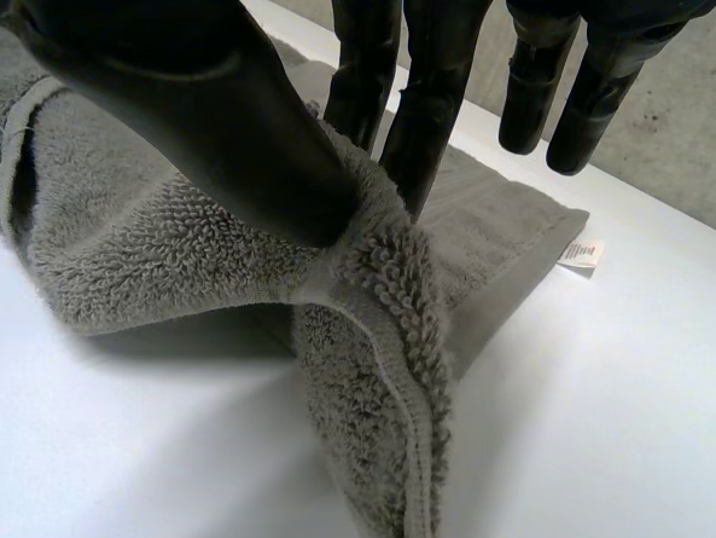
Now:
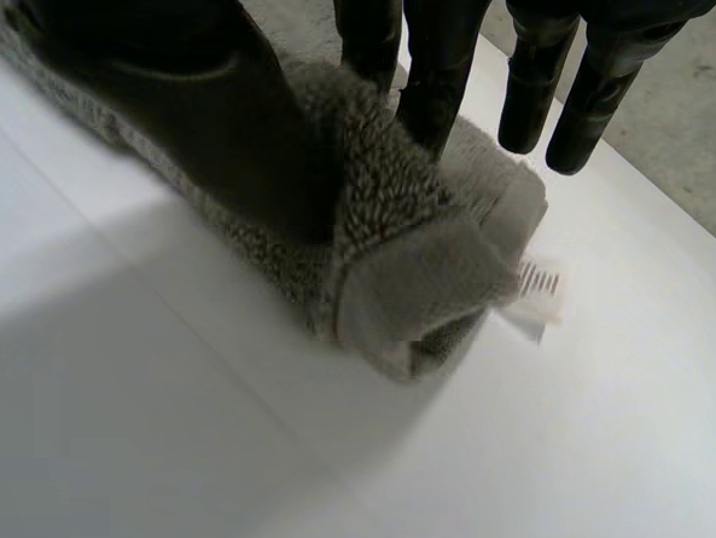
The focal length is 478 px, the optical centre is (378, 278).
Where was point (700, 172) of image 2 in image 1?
out of view
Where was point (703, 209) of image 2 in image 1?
out of view
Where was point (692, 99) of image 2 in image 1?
out of view
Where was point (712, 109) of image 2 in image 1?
out of view
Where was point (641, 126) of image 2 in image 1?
out of view
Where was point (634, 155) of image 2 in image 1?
out of view
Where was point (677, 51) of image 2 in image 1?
out of view
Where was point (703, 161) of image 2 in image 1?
out of view
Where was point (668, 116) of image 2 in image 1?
out of view
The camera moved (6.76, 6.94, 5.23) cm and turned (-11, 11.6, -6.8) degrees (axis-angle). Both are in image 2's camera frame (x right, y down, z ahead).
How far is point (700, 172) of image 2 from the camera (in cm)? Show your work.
Same point in image 1: out of view, so can't triangulate
Depth ≈ 50.4 cm
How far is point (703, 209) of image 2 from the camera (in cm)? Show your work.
Same point in image 1: out of view, so can't triangulate
Depth ≈ 51.7 cm
